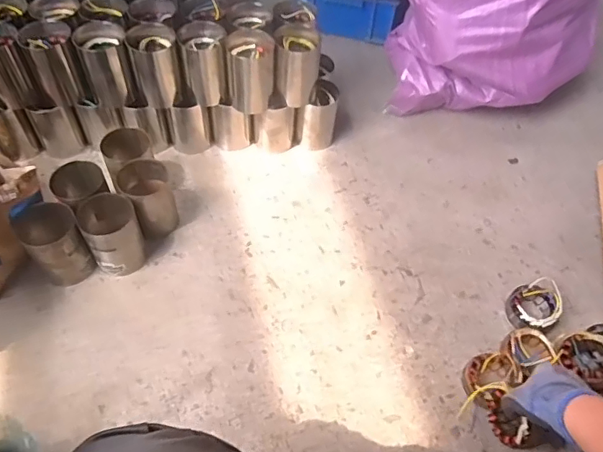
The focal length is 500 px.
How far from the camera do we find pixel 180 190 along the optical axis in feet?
3.389

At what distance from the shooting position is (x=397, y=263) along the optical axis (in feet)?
3.151

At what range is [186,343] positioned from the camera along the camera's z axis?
837 mm

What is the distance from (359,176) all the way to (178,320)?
1.599 feet

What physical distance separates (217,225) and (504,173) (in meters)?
0.648

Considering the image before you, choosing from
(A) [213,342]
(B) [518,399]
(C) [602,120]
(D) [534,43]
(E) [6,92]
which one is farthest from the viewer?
(C) [602,120]

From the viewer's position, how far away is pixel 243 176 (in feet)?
3.498

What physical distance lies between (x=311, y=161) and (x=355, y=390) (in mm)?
511

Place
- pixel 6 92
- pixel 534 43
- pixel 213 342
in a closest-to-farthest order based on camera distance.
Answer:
pixel 213 342, pixel 6 92, pixel 534 43

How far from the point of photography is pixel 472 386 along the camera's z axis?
2.620 ft

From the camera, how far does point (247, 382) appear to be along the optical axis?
0.809 metres

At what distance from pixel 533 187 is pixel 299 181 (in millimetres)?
517

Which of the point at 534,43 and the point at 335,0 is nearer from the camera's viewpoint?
the point at 534,43

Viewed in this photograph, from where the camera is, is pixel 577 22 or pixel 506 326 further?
pixel 577 22

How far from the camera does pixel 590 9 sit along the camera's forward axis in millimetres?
1118

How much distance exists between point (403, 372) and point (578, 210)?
55.7cm

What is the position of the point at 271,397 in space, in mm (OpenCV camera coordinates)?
(-48, 275, 798)

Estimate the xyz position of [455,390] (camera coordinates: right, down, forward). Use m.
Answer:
(0.252, 0.270, 0.813)

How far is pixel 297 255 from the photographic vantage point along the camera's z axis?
0.953 meters

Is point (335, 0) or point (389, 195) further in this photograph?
point (335, 0)

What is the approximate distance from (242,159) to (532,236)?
0.632 metres

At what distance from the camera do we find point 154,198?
0.886 meters

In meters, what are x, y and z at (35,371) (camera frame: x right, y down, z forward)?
(-0.430, 0.235, 0.800)
